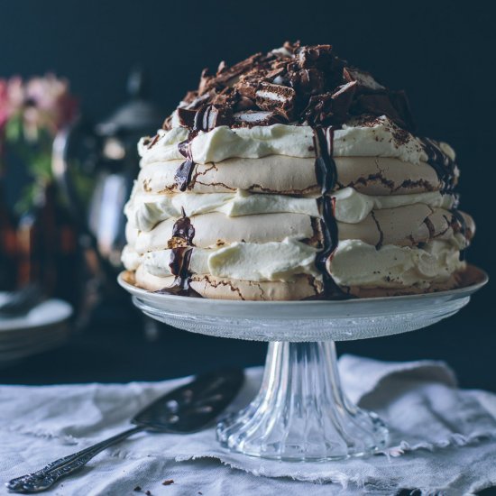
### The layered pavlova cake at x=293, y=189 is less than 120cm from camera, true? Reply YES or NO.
YES

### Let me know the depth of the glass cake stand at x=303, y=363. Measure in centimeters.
94.3cm

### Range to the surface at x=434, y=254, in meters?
0.847m

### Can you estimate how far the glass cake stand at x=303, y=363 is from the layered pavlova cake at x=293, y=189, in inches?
7.4in

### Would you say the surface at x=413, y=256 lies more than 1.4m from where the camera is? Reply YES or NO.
NO

